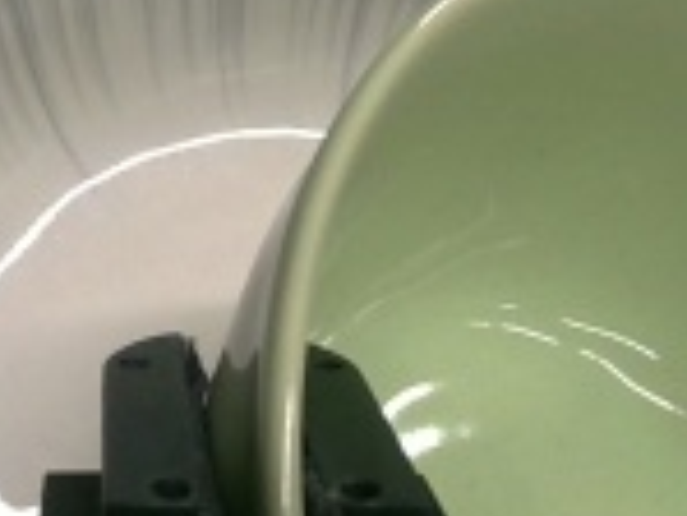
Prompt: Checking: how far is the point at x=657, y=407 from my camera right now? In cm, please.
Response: 16.8 centimetres

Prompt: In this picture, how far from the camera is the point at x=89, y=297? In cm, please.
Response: 14.8 centimetres

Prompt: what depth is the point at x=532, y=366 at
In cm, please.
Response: 16.1 centimetres

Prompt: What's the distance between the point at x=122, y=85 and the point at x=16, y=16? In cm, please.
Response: 2.1 centimetres

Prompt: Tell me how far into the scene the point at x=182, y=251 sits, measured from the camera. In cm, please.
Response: 15.7 centimetres

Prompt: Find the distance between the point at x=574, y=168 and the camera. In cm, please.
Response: 14.1 centimetres

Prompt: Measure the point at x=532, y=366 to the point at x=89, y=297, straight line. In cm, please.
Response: 6.8 centimetres

